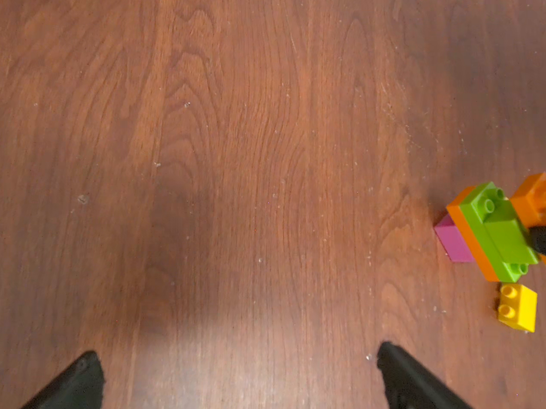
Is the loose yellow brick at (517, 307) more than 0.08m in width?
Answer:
No
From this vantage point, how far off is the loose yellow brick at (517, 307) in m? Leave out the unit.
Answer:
0.241
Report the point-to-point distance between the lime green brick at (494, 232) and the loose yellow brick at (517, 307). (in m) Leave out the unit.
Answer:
0.079
